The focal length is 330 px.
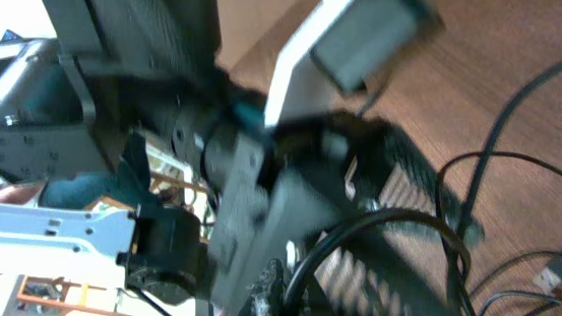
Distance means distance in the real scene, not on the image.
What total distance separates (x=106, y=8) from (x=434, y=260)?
30.2 cm

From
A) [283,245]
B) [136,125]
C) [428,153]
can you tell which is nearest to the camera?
[283,245]

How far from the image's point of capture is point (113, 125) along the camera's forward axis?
0.594 ft

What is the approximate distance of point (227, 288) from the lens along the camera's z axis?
131mm

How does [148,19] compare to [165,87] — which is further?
[165,87]

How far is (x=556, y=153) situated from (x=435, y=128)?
11.1 centimetres

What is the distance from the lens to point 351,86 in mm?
138

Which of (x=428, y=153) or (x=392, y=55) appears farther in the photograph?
(x=428, y=153)

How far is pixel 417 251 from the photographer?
30.6 centimetres

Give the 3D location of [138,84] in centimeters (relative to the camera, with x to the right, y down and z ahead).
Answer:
(-7.5, -3.8, 17.5)

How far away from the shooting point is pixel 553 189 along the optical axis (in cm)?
25.3

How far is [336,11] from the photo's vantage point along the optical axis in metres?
0.13

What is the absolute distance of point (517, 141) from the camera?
28.7 cm

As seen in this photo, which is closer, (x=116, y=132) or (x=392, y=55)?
(x=392, y=55)

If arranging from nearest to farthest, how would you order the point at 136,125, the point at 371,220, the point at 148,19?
the point at 371,220 → the point at 148,19 → the point at 136,125

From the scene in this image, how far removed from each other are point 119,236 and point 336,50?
278 mm

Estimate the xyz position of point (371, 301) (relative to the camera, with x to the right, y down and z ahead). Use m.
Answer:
(0.030, 0.047, 0.108)

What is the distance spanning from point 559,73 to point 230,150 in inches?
12.45

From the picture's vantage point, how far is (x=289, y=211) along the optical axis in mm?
112

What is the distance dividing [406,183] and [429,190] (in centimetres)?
1.3

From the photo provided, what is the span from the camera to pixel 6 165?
177 millimetres

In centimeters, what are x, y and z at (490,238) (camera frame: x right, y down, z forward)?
(17.5, 6.7, 26.8)
